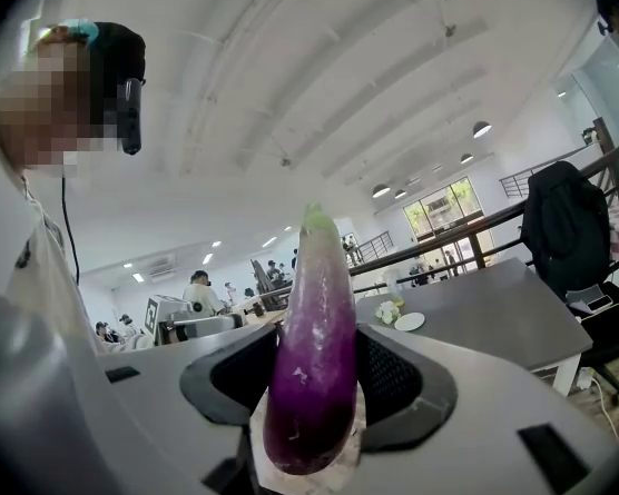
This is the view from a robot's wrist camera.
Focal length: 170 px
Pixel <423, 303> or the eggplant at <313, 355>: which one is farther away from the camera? pixel <423, 303>
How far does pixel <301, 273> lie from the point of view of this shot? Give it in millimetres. 100 mm
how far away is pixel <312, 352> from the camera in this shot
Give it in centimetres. 7.9 cm
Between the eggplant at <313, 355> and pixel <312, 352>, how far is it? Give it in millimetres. 2 mm
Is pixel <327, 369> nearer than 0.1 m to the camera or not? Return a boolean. true
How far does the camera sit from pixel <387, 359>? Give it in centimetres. 6.5 cm
